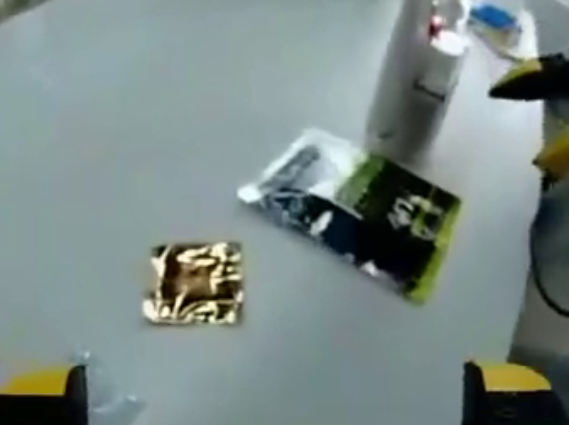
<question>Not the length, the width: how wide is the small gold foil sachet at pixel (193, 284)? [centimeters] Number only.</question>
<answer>5.8</answer>
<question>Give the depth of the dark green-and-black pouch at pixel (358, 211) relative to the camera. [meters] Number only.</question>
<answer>0.272</answer>
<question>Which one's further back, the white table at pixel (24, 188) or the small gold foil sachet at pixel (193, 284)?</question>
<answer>white table</answer>
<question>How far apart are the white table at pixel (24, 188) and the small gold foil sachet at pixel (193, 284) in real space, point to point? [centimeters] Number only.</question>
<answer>19.7</answer>
